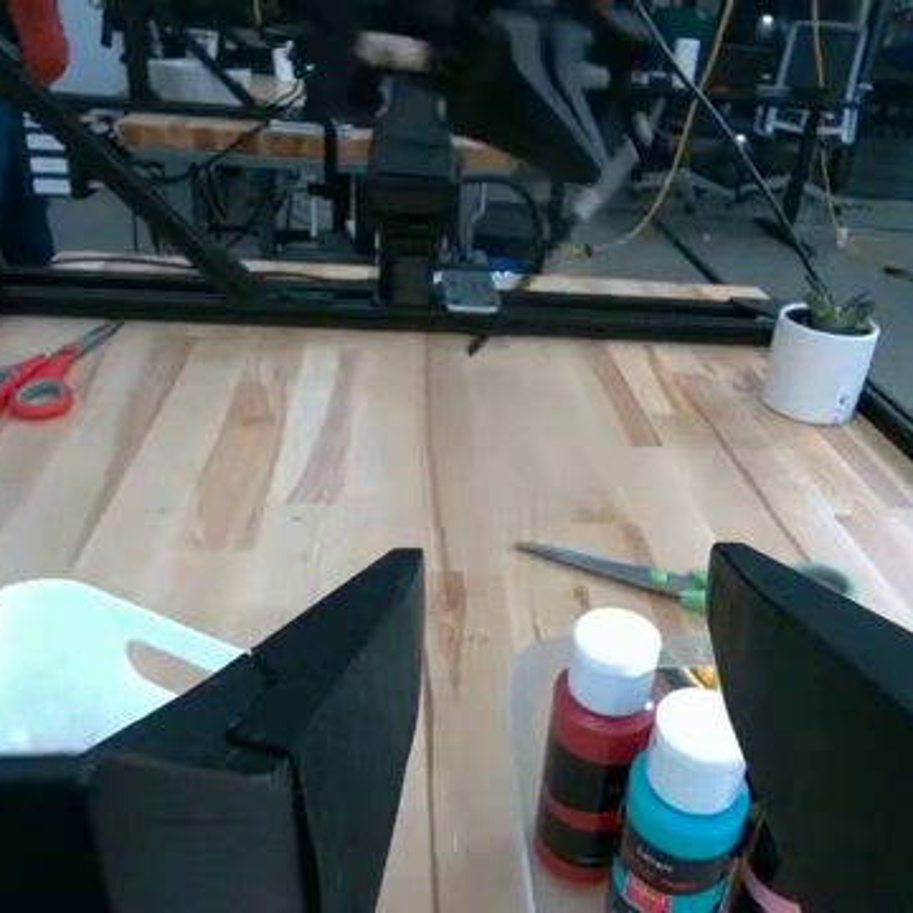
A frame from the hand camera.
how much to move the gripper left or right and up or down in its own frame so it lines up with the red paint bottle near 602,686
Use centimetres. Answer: The gripper should go 1.7 cm right and 9.4 cm down.
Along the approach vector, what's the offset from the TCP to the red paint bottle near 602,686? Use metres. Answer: Around 0.107 m forward.
